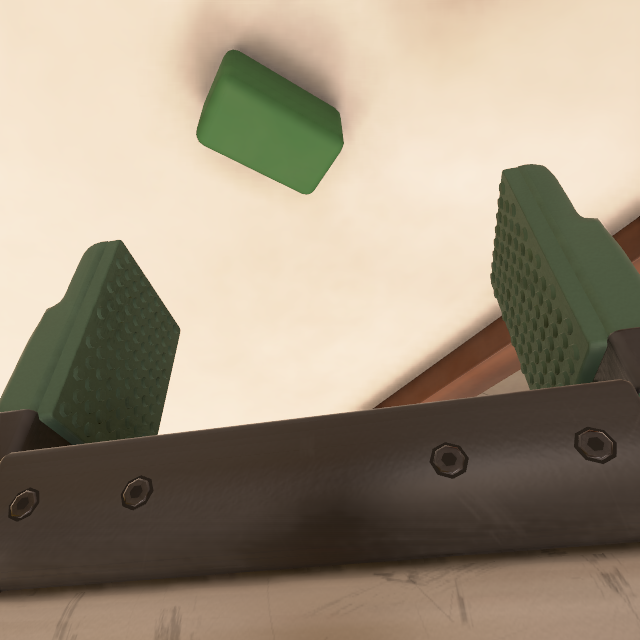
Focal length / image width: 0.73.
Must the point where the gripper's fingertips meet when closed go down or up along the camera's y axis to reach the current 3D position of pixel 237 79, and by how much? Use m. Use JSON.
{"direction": "up", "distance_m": 0.096}

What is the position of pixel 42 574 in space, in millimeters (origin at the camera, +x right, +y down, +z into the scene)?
(-36, 33, 62)

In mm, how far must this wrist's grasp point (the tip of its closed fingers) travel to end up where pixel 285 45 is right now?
170

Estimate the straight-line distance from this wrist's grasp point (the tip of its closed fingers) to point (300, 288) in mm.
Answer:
248

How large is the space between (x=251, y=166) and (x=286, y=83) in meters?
0.046

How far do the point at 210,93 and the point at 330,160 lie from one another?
0.223ft

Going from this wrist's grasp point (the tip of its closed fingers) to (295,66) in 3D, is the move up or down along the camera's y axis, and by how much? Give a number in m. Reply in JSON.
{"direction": "up", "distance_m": 0.119}

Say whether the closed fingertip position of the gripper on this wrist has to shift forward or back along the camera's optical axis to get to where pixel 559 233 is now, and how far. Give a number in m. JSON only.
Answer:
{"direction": "back", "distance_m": 0.038}

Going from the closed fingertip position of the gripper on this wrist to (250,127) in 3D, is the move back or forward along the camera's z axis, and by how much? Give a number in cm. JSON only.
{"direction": "forward", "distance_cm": 10.5}

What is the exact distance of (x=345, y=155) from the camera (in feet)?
0.959

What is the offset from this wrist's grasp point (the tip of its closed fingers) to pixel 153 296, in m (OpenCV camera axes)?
(-0.046, 0.009, 0.005)

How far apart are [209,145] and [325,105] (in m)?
0.068

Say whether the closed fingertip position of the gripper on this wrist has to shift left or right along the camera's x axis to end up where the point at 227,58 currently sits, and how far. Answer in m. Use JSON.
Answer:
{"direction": "left", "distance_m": 0.045}

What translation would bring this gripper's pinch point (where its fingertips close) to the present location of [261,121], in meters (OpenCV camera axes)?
(-0.028, -0.081, 0.103)

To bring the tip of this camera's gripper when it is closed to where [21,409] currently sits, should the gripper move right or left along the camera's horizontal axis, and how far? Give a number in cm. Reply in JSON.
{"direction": "left", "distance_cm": 5.5}

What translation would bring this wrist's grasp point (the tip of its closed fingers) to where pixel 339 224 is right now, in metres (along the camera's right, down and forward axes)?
(0.015, -0.051, 0.201)

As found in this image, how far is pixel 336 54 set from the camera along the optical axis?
249mm

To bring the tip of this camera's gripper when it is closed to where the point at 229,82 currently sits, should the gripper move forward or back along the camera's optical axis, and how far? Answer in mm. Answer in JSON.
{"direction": "forward", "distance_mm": 90}

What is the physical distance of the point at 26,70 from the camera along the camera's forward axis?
25.0 centimetres

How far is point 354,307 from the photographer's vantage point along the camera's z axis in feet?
1.302
